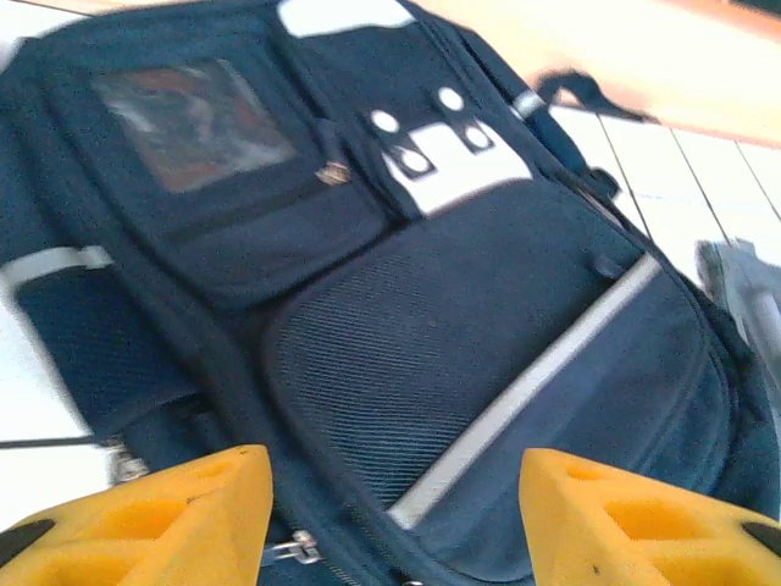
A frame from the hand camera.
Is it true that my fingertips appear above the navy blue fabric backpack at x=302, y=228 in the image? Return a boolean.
False

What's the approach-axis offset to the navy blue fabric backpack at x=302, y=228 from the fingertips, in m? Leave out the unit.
0.163

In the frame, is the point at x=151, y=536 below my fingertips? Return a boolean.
True

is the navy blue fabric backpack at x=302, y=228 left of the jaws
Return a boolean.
True

